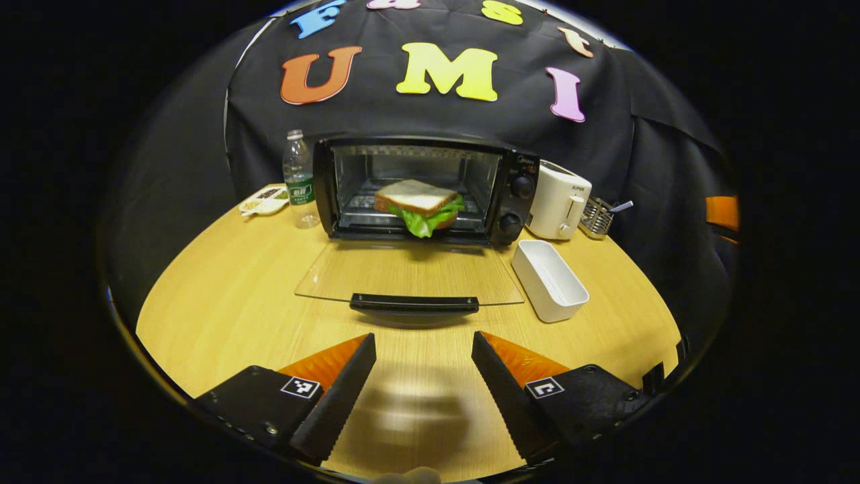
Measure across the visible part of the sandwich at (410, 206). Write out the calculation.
Actual size ≈ 13.6 cm
Endpoints: (375, 196), (455, 219)
Apparent size = √((455 − 375)² + (219 − 196)²) = 83 px
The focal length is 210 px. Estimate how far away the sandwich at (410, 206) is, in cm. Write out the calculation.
Distance = focal length × actual size / apparent size = 210 × 13.6 / 83 = 34.4 cm
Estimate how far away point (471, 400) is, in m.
0.155
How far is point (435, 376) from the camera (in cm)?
17.9
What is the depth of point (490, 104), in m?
0.524
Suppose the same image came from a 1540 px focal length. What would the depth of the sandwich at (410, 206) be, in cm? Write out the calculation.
Distance = focal length × actual size / apparent size = 1540 × 13.6 / 83 = 252.3 cm
